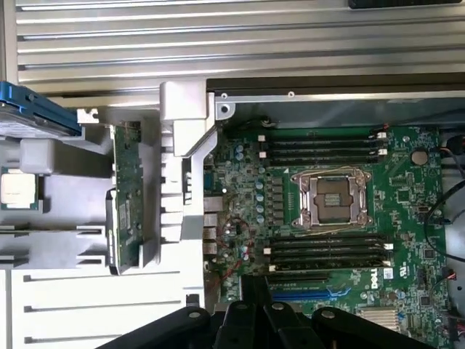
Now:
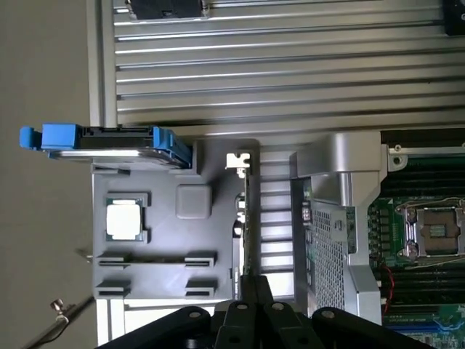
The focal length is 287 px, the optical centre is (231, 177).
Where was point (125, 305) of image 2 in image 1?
[25, 276]
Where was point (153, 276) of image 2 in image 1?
[51, 246]
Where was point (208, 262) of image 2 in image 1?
[99, 230]
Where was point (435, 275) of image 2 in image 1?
[328, 244]
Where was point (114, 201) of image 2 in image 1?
[9, 170]
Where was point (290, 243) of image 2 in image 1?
hidden
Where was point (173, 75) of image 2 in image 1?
[75, 46]
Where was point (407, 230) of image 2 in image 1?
[301, 199]
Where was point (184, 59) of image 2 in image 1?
[86, 30]
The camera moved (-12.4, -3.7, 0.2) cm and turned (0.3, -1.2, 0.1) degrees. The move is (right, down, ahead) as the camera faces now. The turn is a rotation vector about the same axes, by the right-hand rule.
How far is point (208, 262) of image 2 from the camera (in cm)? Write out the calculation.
In image 1: (99, 230)
Lens distortion: small
With the camera's turn undone = (99, 230) rotated by (-0.3, 1.2, -0.1) degrees = (106, 231)
Parallax in x = 106 - 208 = -102 px
Pixels from centre = 106 - 231 = -125 px
Depth = (focal length × move right - pixels from centre × move ahead) / parallax = (287 × (-12.4) - (-125) × 0.2) / (-102) = (-3558.8 - (-25)) / (-102) = -3533.8 / (-102) = 34.6 cm
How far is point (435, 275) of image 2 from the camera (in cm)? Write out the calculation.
In image 1: (328, 244)
Lens distortion: small
With the camera's turn undone = (328, 244) rotated by (-0.3, 1.2, -0.1) degrees = (335, 246)
Parallax in x = 335 - 435 = -100 px
Pixels from centre = 335 - 231 = 104 px
Depth = (focal length × move right - pixels from centre × move ahead) / parallax = (287 × (-12.4) - 104 × 0.2) / (-100) = (-3558.8 - 20.8) / (-100) = -3579.6 / (-100) = 35.8 cm
